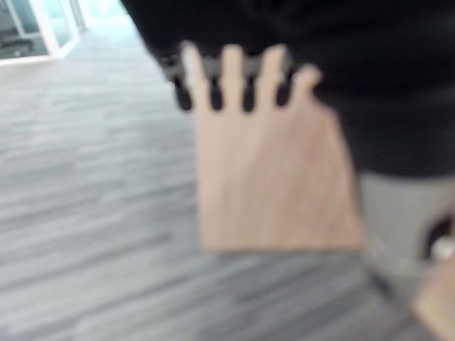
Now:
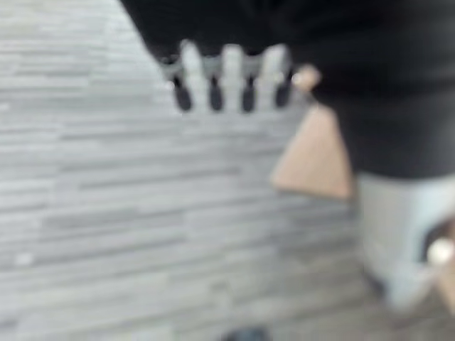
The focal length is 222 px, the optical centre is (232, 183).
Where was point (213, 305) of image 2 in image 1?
out of view
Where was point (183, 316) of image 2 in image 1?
out of view
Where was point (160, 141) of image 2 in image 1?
[69, 217]
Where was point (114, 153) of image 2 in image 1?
[1, 244]
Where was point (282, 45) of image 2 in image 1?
on the gripper
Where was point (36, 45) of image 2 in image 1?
out of view
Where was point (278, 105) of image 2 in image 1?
on the gripper
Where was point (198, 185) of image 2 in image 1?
[109, 271]
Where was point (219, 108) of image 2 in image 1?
on the gripper
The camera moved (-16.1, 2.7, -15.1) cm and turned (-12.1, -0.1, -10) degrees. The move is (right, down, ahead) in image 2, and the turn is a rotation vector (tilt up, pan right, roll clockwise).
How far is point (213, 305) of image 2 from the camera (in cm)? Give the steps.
In image 1: out of view, so can't triangulate
Depth by eye ~ 45.2 cm
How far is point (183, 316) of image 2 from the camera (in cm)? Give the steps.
In image 1: out of view, so can't triangulate
Depth by eye ~ 43.7 cm
